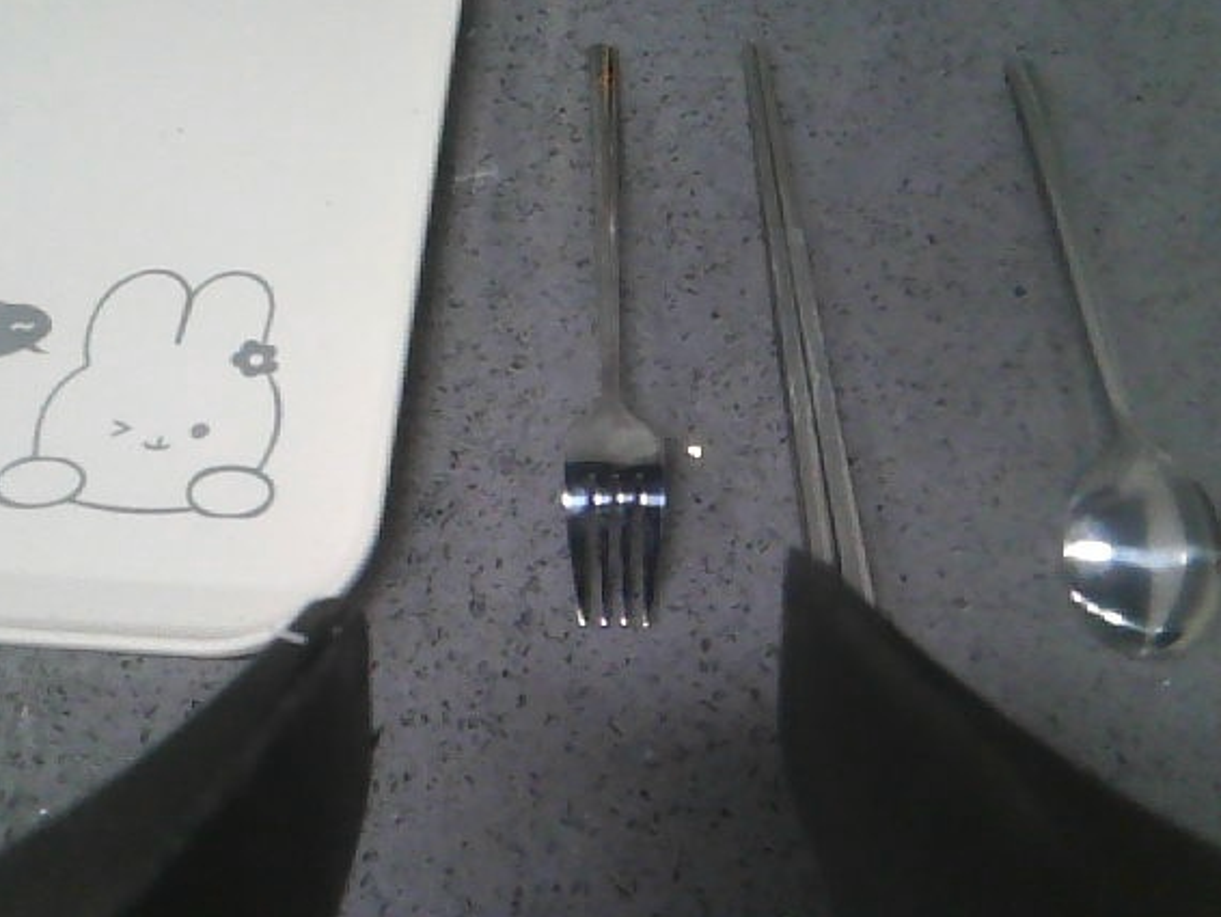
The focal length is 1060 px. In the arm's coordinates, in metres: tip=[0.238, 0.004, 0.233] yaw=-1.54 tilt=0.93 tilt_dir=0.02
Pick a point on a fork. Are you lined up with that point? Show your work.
Fork: pixel (613, 471)
Spot straight below the gripper: (589, 854)
Error right in the picture: about 0.009 m
Error up in the picture: about 0.083 m
Picture right, in the arm's axes = (cos(yaw), sin(yaw)) = (cos(-1.54), sin(-1.54)) = (0.031, -1.000)
Picture up, in the arm's axes = (-sin(yaw), cos(yaw)) = (1.000, 0.031)
Move = error right * picture right + error up * picture up = 0.009 * (0.031, -1.000) + 0.083 * (1.000, 0.031) = (0.083, -0.006) m
Goal = tip + move = (0.238, 0.004) + (0.083, -0.006) = (0.321, -0.002) m
Length of the move = sqrt(0.083^2 + (-0.006)^2) = 0.083 m
Lined up (within 0.02 m)? 0.083 >= 0.02, so no
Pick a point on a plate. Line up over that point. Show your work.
Plate: pixel (162, 100)
Spot straight below the gripper: (589, 854)
Error right in the picture: about -0.124 m
Error up in the picture: about 0.212 m
Picture right, in the arm's axes = (cos(yaw), sin(yaw)) = (cos(-1.54), sin(-1.54)) = (0.031, -1.000)
Picture up, in the arm's axes = (-sin(yaw), cos(yaw)) = (1.000, 0.031)
Move = error right * picture right + error up * picture up = -0.124 * (0.031, -1.000) + 0.212 * (1.000, 0.031) = (0.208, 0.131) m
Goal = tip + move = (0.238, 0.004) + (0.208, 0.131) = (0.446, 0.135) m
Length of the move = sqrt(0.208^2 + 0.131^2) = 0.246 m
Lined up before the move (within 0.02 m)? 0.246 >= 0.02, so no
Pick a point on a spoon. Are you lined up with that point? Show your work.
Spoon: pixel (1144, 540)
Spot straight below the gripper: (589, 854)
Error right in the picture: about 0.132 m
Error up in the picture: about 0.065 m
Picture right, in the arm's axes = (cos(yaw), sin(yaw)) = (cos(-1.54), sin(-1.54)) = (0.031, -1.000)
Picture up, in the arm's axes = (-sin(yaw), cos(yaw)) = (1.000, 0.031)
Move = error right * picture right + error up * picture up = 0.132 * (0.031, -1.000) + 0.065 * (1.000, 0.031) = (0.069, -0.130) m
Goal = tip + move = (0.238, 0.004) + (0.069, -0.130) = (0.307, -0.126) m
Length of the move = sqrt(0.069^2 + (-0.130)^2) = 0.147 m
Lined up (within 0.02 m)? 0.147 >= 0.02, so no
